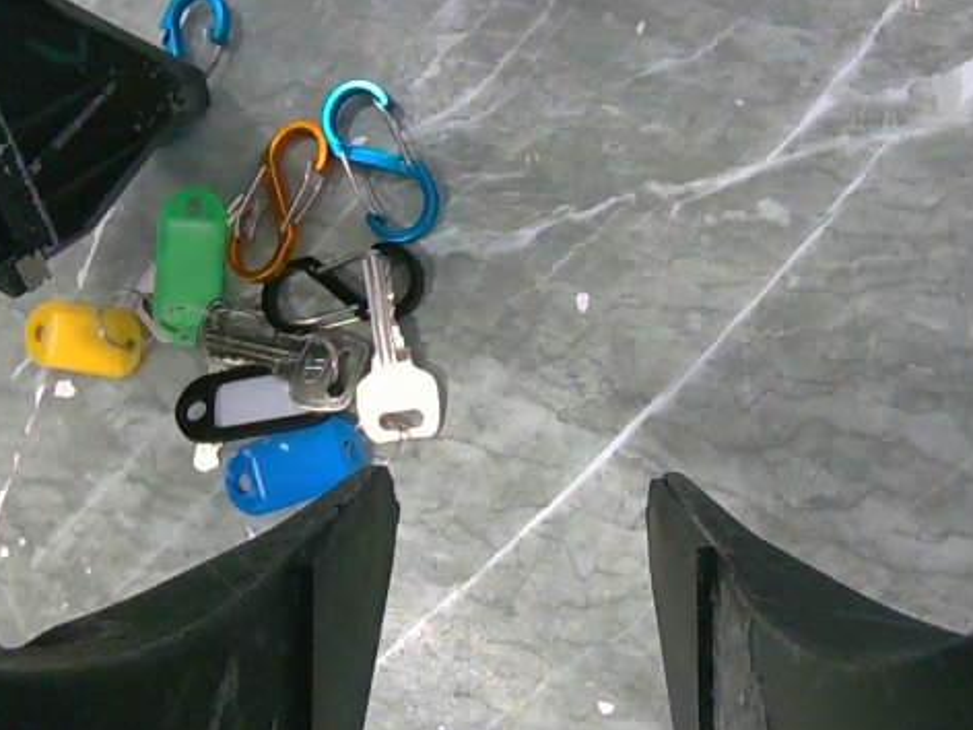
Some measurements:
With y measured downward from the top of the image, whose center has the higher y number, the yellow tag at (97,341) or the green tag at (194,221)? Answer in JSON.
Answer:
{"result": "the yellow tag"}
Ranking the objects by how close they appear to the image's bottom edge, closest first, does the green tag at (194,221) rank above the yellow tag at (97,341)? Answer in JSON.
Answer:
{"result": "no"}
